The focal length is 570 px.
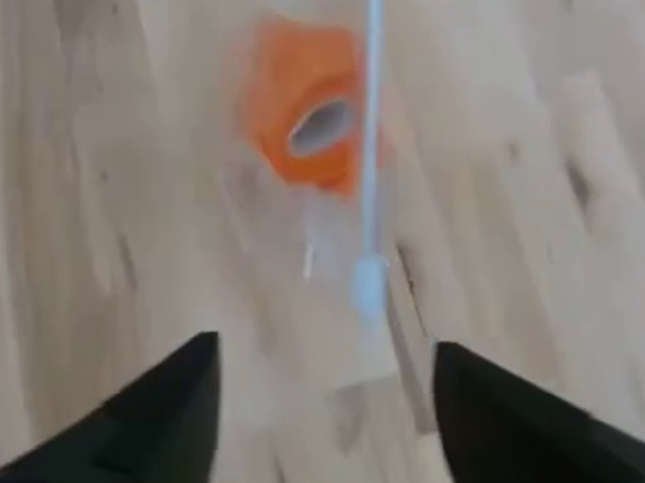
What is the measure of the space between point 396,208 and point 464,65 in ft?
0.338

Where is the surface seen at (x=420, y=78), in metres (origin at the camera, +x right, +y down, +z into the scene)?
(0.055, -0.093, 0.333)

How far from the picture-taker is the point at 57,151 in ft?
0.881

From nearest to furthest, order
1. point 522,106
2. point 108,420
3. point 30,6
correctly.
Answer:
point 108,420 < point 30,6 < point 522,106

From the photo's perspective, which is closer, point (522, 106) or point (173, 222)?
point (173, 222)

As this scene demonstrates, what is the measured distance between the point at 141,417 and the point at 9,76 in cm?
26.7

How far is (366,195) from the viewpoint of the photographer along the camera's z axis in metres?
0.302

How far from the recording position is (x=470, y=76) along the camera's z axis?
0.341m

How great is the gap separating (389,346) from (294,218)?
79 mm

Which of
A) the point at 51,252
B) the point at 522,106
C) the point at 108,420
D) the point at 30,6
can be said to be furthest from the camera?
the point at 522,106

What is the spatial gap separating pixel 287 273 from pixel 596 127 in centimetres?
21.1

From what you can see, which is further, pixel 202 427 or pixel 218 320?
pixel 218 320

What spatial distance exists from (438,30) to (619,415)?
0.234 m

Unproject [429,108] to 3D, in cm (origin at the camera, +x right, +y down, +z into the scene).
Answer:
(5.9, -7.5, 32.8)

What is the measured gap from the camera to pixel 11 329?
24.0 centimetres

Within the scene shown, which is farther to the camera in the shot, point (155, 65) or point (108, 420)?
point (155, 65)

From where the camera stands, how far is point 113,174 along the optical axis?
272 millimetres

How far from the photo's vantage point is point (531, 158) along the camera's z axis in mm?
335

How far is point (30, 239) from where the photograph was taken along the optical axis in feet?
0.833

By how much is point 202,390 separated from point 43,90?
250 millimetres

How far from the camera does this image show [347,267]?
11.34 inches

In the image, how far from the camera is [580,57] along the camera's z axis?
0.366m

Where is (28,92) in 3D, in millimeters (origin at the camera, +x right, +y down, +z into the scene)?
(-147, -75, 274)
